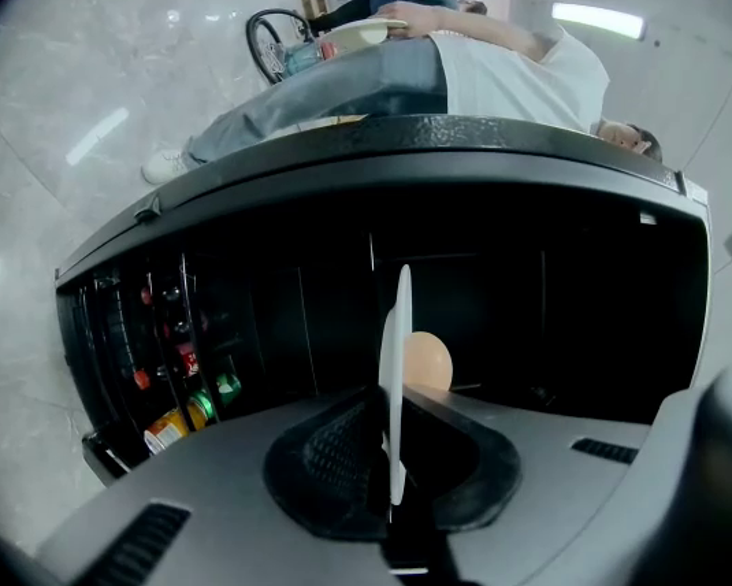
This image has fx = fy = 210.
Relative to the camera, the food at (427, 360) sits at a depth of 121 mm.
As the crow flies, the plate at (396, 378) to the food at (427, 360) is 38 mm.
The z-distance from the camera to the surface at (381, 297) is 369 mm.
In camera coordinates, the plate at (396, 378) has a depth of 92 mm.
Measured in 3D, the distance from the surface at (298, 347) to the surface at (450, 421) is 375 mm.
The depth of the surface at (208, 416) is 309 mm.
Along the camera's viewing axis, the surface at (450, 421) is 64 mm out.
